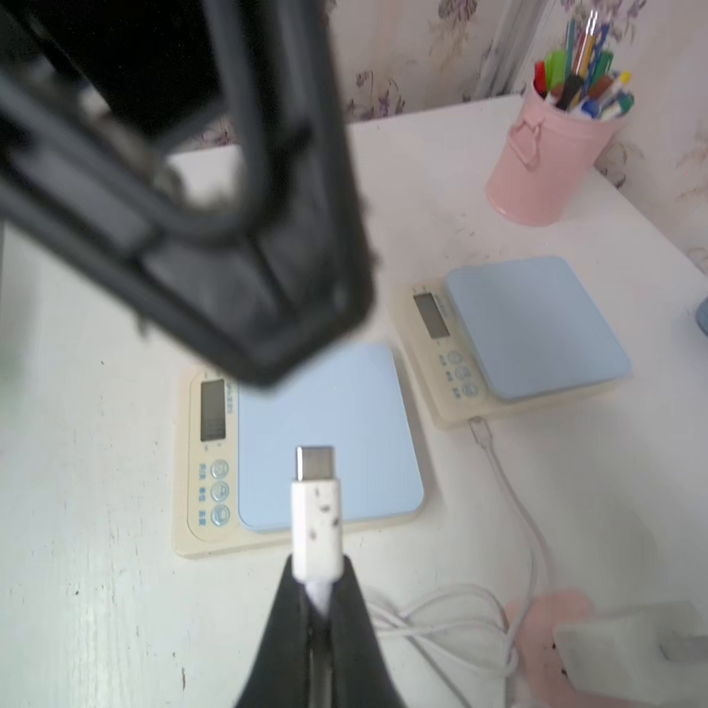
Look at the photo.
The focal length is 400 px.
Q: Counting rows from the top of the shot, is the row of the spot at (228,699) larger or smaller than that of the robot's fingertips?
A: Larger
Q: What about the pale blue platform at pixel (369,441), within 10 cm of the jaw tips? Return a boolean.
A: False
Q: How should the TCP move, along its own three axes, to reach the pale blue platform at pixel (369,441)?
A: Right by 3.6 cm, down by 9.2 cm, forward by 16.6 cm
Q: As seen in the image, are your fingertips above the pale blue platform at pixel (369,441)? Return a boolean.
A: False
